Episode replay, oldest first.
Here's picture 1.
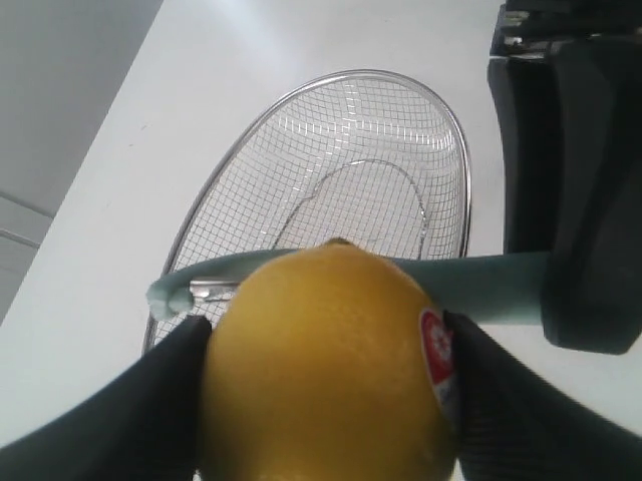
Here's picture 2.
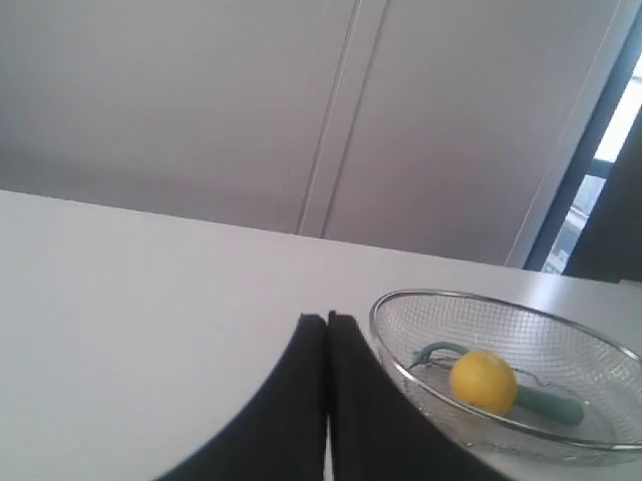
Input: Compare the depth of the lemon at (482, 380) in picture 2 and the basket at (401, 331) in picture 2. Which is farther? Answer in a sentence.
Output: Out of the lemon at (482, 380) in picture 2 and the basket at (401, 331) in picture 2, the one further from the camera is the basket.
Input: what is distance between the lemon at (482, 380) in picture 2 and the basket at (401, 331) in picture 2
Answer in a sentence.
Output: The distance separating the lemon at (482, 380) in picture 2 and the basket at (401, 331) in picture 2 is roughly 4 inches.
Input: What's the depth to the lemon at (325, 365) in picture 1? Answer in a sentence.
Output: From the look of it, the lemon at (325, 365) in picture 1 is 3 inches from the camera.
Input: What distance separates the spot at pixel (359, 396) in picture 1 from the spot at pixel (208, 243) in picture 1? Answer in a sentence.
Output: The 3D distance between the spot at pixel (359, 396) in picture 1 and the spot at pixel (208, 243) in picture 1 comes to 13 inches.
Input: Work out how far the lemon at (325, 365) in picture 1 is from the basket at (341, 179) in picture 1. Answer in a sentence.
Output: The basket at (341, 179) in picture 1 lies at a distance from the lemon at (325, 365) in picture 1 of about 13 inches.
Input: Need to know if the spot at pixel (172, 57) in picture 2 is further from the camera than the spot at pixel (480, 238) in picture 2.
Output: No.
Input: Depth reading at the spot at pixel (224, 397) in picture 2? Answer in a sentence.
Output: The camera sees the spot at pixel (224, 397) in picture 2 at a depth of 16 inches.
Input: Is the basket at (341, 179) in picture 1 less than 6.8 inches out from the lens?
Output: No.
